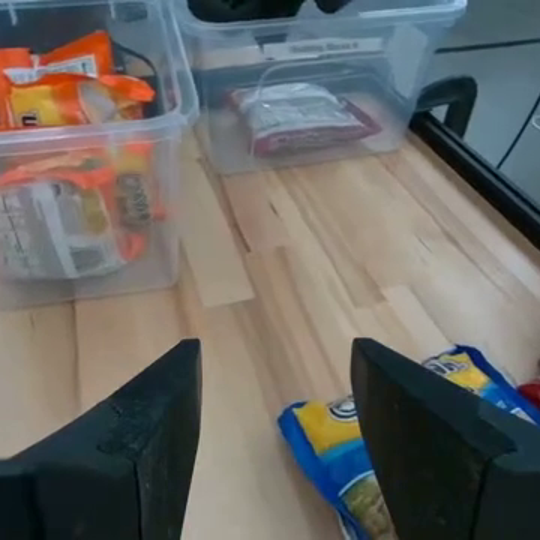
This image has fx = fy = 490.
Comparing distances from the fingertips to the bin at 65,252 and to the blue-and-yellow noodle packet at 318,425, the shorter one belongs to the blue-and-yellow noodle packet.
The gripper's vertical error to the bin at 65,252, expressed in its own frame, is 4.7 cm down.
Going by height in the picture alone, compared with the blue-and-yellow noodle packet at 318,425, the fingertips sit higher.
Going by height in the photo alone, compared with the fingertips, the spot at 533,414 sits lower.
